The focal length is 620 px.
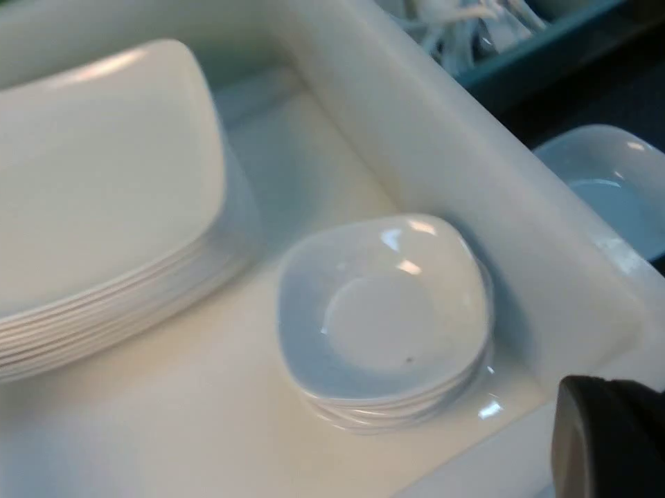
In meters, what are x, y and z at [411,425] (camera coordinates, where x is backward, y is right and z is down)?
(-0.378, 0.048, 0.108)

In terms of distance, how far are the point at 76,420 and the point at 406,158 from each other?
0.989ft

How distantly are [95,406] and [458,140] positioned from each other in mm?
316

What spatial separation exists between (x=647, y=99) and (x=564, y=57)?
8.4cm

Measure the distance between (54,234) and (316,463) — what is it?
249 millimetres

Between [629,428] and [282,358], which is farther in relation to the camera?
[282,358]

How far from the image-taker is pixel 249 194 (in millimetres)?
490

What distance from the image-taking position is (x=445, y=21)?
1.727 feet

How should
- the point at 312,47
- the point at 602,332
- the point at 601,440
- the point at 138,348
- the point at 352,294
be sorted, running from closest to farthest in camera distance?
the point at 601,440 → the point at 602,332 → the point at 352,294 → the point at 138,348 → the point at 312,47

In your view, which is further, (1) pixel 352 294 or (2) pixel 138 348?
(2) pixel 138 348

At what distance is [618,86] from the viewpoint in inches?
21.72

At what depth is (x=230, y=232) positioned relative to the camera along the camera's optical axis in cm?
44.0

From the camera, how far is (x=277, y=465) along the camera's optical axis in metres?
0.412

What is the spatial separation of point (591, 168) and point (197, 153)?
308 mm

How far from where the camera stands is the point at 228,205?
0.437 m

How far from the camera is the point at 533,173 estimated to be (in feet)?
1.077

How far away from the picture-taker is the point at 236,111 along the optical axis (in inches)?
24.22

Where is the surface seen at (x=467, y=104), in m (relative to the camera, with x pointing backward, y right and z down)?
(-0.368, 0.080, -0.086)

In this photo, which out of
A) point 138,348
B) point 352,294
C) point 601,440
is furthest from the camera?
point 138,348

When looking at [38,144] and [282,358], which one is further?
[38,144]

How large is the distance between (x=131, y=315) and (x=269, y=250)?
0.395 feet

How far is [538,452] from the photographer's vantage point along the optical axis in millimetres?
260

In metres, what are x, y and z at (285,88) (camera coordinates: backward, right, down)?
(-0.622, -0.046, -0.158)
